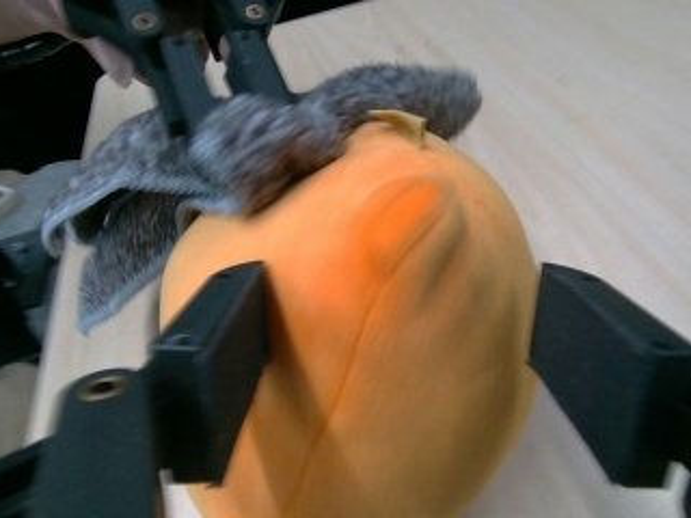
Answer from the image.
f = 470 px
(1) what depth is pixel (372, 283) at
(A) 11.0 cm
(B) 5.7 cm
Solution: (A) 11.0 cm
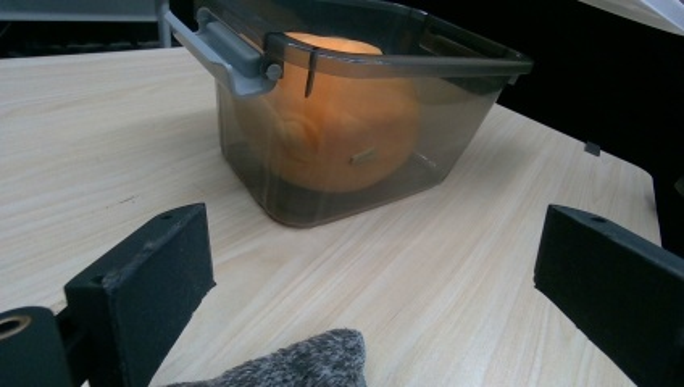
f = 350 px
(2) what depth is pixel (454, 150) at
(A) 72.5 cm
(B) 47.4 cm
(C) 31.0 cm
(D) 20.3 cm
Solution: (C) 31.0 cm
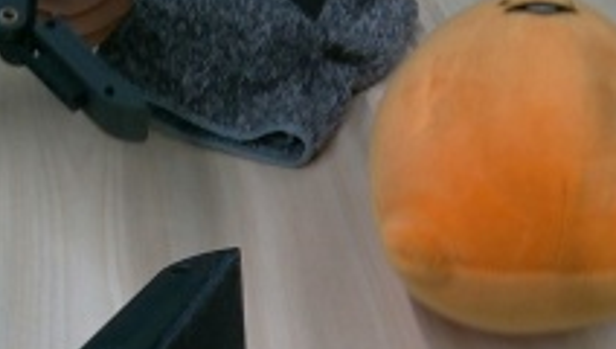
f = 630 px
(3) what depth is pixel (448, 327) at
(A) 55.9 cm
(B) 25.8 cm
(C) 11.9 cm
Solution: (B) 25.8 cm
